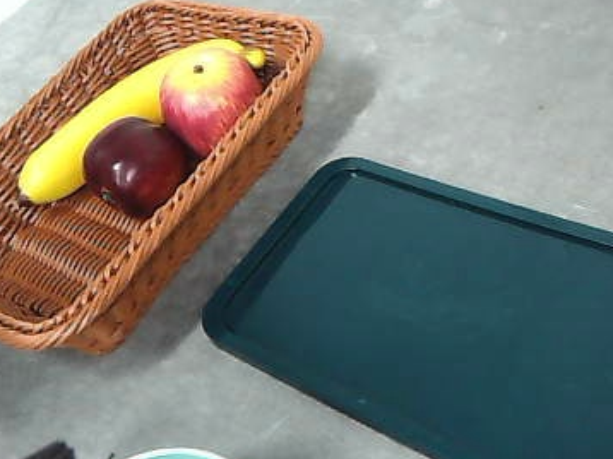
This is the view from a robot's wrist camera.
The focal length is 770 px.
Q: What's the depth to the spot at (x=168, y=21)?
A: Maybe 625 millimeters.
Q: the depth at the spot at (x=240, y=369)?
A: It's about 447 millimeters away.
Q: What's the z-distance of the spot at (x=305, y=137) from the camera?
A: Roughly 568 millimeters from the viewpoint.
